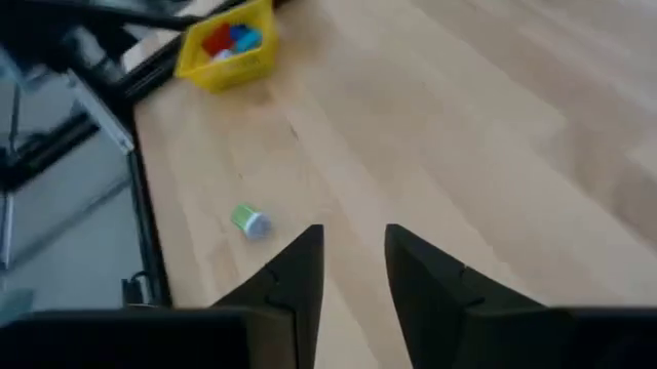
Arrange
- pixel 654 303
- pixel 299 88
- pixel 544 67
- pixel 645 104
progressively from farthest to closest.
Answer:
pixel 299 88, pixel 544 67, pixel 645 104, pixel 654 303

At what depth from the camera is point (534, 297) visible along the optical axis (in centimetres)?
26.9

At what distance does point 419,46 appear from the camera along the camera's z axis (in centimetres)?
43.0

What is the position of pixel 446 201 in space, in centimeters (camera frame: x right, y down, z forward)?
(11.7, 1.8, 32.9)

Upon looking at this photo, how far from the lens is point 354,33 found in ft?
1.59

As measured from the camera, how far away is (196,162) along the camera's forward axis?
0.48m

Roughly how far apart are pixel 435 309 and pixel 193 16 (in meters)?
0.63

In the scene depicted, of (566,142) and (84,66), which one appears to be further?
(84,66)

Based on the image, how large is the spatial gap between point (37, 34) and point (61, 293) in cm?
37.6

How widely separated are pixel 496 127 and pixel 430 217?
11.9 cm

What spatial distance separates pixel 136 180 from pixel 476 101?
19.30 inches

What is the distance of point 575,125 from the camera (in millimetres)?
317

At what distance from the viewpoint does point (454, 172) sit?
339 mm

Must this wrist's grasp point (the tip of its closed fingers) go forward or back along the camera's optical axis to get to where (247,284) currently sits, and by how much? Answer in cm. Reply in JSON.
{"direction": "back", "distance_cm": 4.3}

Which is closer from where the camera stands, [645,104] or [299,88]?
[645,104]

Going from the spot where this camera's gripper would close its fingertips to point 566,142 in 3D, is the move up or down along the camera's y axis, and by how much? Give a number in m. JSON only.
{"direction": "up", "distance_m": 0.057}

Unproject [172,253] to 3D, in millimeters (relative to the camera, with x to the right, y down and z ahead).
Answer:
(-199, 91, 426)

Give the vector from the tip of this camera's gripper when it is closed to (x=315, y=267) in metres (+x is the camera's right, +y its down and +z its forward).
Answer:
(-0.013, 0.002, -0.028)

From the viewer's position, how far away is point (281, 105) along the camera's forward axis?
0.47 meters

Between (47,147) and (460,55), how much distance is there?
28.46 inches

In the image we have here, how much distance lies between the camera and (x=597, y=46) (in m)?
0.34

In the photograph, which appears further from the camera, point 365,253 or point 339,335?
point 365,253

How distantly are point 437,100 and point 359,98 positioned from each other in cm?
9.7

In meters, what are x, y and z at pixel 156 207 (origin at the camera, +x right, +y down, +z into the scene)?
(-0.245, 0.035, 0.475)

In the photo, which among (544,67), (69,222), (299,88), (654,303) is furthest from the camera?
(69,222)

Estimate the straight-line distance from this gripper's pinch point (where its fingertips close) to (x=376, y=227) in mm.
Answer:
239

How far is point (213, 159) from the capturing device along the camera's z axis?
47.5 centimetres
